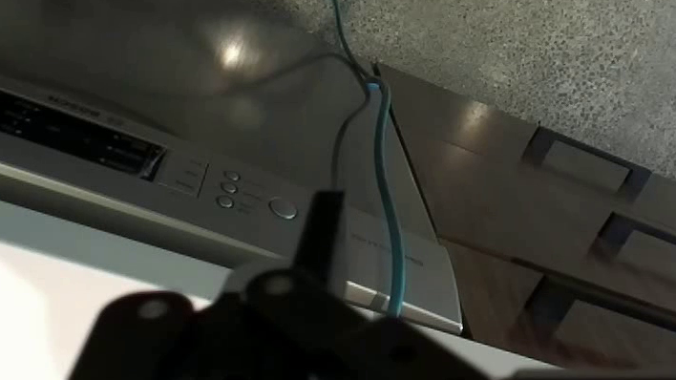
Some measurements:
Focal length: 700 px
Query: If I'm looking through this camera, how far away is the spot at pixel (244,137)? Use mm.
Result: 637 millimetres
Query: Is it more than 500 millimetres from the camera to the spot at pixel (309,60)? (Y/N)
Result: Y
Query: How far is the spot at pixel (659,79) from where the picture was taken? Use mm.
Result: 1281 millimetres
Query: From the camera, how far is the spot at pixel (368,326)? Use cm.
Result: 9.9 centimetres
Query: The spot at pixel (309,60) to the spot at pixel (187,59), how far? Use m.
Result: 0.270 metres
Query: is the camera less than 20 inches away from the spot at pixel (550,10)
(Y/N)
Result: N
